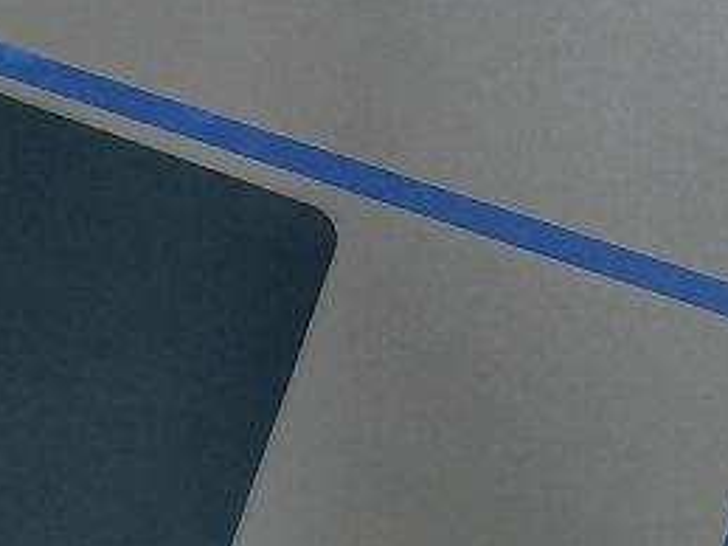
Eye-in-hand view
If I'm looking through this camera, how far away is the point at (414, 488)?
The camera is 41.3 cm from the point at (414, 488).
Please tell me the depth of the point at (209, 97) as seen from the camera.
Approximately 41.2 cm.
Tell me the distance from the camera to the point at (394, 479).
Maybe 41.4 cm.
How far does the camera sit from the point at (361, 491)?
I'd say 41.4 cm.
Report the depth value at the point at (552, 54).
It's about 40.4 cm away.
If you stretched a string from the point at (414, 488) straight to the point at (510, 330), how long would it be?
Estimated: 5.9 cm.
